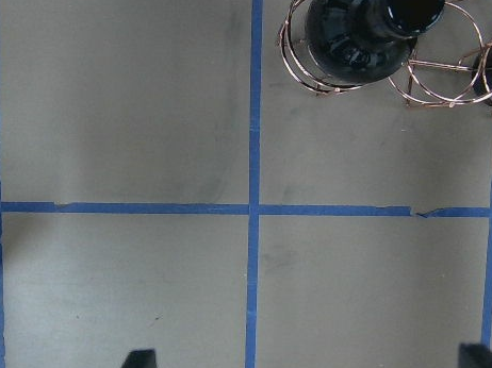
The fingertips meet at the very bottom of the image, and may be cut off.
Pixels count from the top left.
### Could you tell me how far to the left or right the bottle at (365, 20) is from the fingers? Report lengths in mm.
right 39mm

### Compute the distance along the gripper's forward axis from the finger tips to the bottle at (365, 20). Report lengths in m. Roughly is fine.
0.11m

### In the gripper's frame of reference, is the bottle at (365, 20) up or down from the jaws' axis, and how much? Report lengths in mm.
up 130mm

